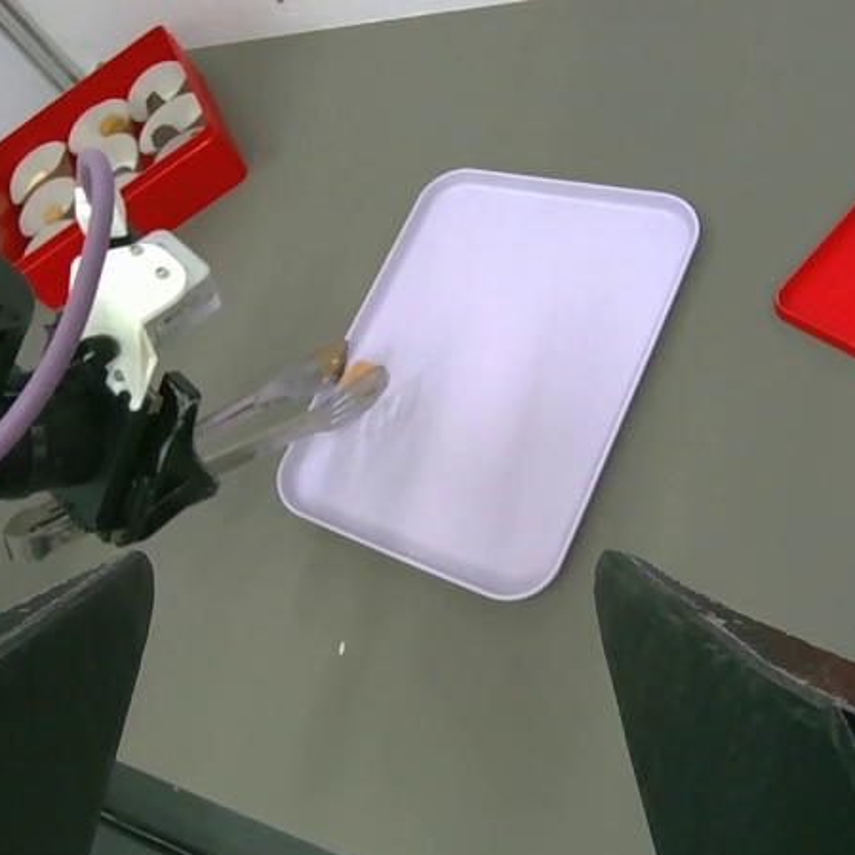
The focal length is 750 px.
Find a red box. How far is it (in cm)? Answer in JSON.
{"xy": [172, 189], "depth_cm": 68.9}
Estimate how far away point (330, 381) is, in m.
0.545
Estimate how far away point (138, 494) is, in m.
0.381
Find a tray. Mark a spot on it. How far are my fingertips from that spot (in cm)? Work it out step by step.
Where the fingertips would meet: at (371, 565), depth ≈ 14.9 cm
Tray: at (515, 309), depth ≈ 54.3 cm
Ahead = object depth − fingertip depth = 54.3 − 14.9 = 39.4 cm
Right of the fingertips ≈ 9.4 cm
Down from the fingertips ≈ -13.2 cm
Total distance = √(ahead² + right² + down²) = √(39.4² + 9.4² + (-13.2)²) = 42.6 cm
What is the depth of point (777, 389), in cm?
45.3
